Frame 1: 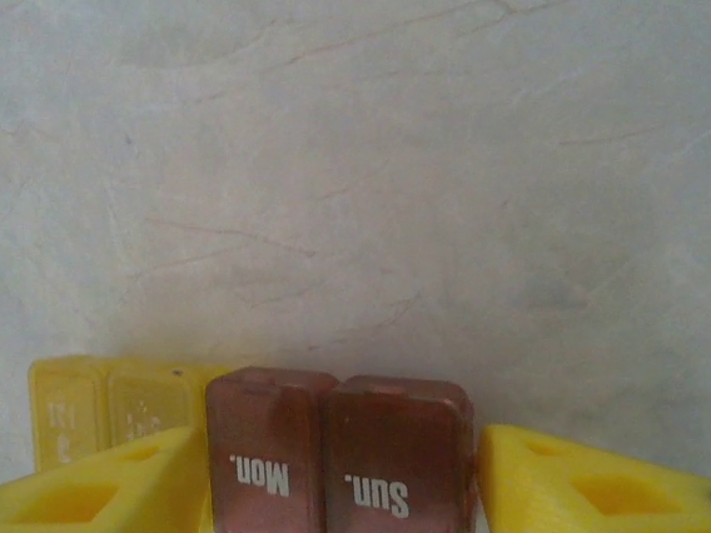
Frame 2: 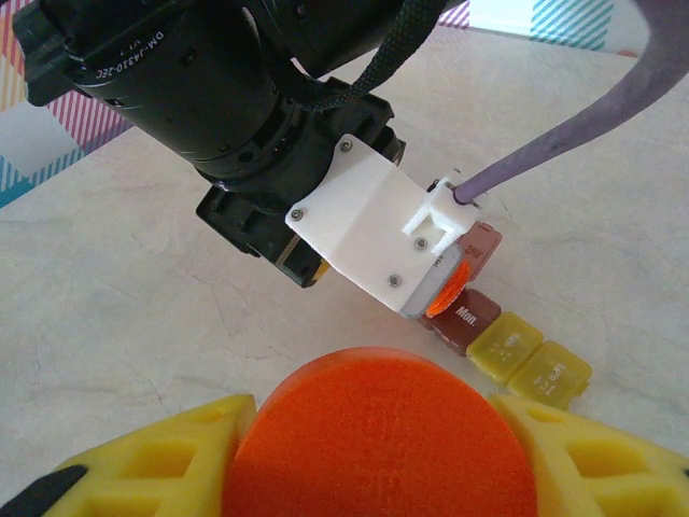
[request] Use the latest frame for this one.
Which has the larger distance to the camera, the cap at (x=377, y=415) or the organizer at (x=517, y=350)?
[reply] The organizer
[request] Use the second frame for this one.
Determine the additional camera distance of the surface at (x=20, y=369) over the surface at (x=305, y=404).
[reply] 29.6 cm
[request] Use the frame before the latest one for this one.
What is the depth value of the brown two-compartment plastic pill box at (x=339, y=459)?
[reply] 9.2 cm
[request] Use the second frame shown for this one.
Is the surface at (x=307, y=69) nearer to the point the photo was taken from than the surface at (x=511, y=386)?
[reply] Yes
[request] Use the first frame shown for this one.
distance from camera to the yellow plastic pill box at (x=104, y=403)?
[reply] 11.8 cm
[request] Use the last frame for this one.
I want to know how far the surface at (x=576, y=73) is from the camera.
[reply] 44.3 cm
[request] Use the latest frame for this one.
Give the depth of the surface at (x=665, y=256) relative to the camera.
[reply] 28.8 cm
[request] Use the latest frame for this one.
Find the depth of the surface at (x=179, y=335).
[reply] 34.3 cm
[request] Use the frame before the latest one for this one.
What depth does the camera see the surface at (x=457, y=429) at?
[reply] 8.5 cm
